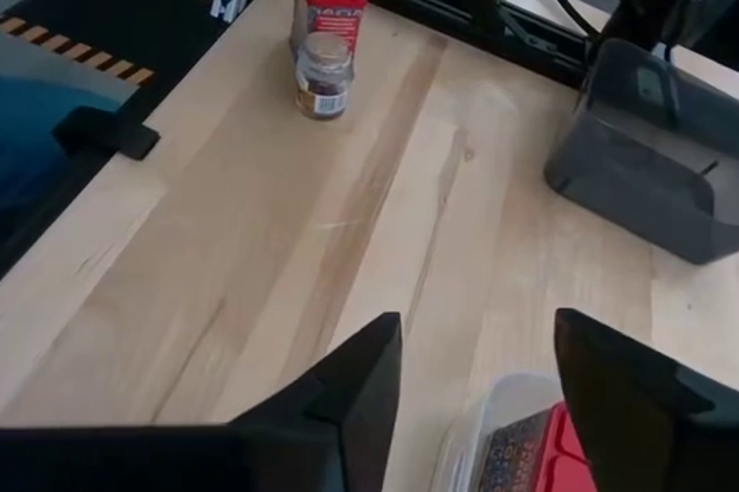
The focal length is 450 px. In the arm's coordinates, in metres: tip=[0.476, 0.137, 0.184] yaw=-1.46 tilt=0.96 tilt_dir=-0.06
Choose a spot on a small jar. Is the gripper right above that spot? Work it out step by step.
Small jar: at (323, 56)
Spot straight below the gripper: (368, 454)
Error right in the picture ≈ -0.062 m
Error up in the picture ≈ 0.252 m
Picture right, in the arm's axes = (cos(yaw), sin(yaw)) = (cos(-1.46), sin(-1.46)) = (0.111, -0.994)
Picture up, in the arm's axes = (-sin(yaw), cos(yaw)) = (0.994, 0.111)
Move = error right × picture right + error up × picture up = -0.062 × (0.111, -0.994) + 0.252 × (0.994, 0.111) = (0.244, 0.090) m
Target = tip + move = (0.476, 0.137) + (0.244, 0.090) = (0.720, 0.227) m
Distance to move = √(0.244² + 0.090²) = 0.260 m
Lined up (within 0.02 m)? 0.260 ≥ 0.02, so no
